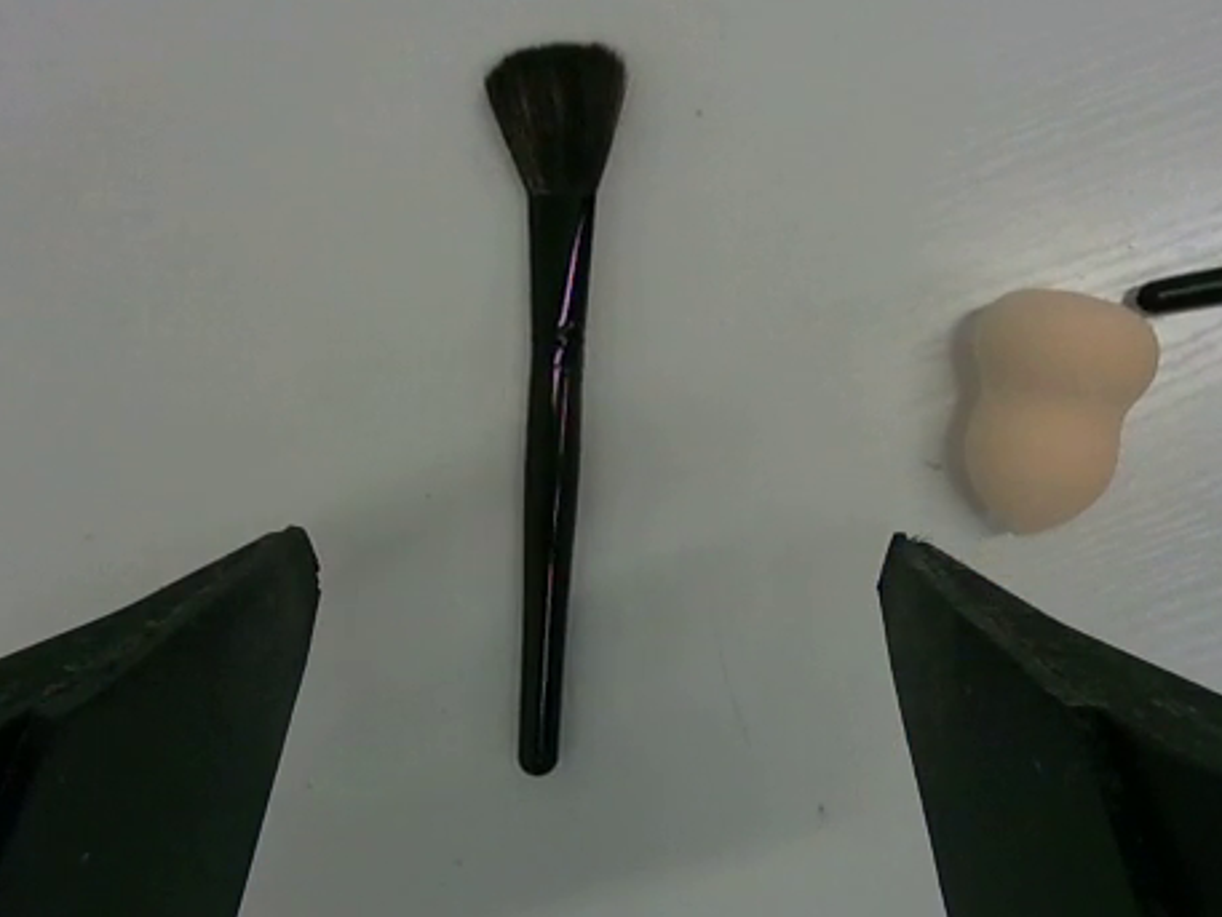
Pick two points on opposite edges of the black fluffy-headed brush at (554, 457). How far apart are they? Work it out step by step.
Physical size ≈ 18.9 cm
Endpoints: (554, 44), (554, 765)
Apparent size = 765 − 44 = 721 px
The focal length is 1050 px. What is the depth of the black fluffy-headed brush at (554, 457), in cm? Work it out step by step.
Depth = focal length × physical size / apparent size = 1050 × 18.9 / 721 = 27.5 cm
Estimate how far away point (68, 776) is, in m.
0.086
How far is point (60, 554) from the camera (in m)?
0.308
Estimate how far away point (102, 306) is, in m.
0.306
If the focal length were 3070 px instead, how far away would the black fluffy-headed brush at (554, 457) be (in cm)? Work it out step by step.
Depth = focal length × physical size / apparent size = 3070 × 18.9 / 721 = 80.5 cm
